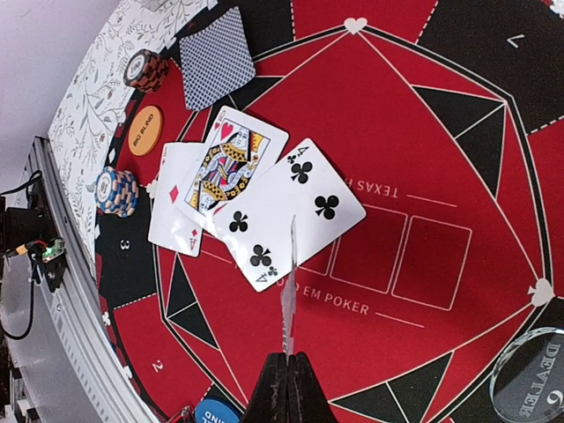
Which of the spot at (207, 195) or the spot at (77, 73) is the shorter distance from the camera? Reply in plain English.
Comparing the spot at (207, 195) with the spot at (77, 73), the nearer to the camera is the spot at (207, 195).
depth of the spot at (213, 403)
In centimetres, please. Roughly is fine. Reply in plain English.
The estimated depth of the spot at (213, 403) from the camera is 19 cm.
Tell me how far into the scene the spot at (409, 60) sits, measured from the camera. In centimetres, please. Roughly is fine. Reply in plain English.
The camera is separated from the spot at (409, 60) by 16 cm.
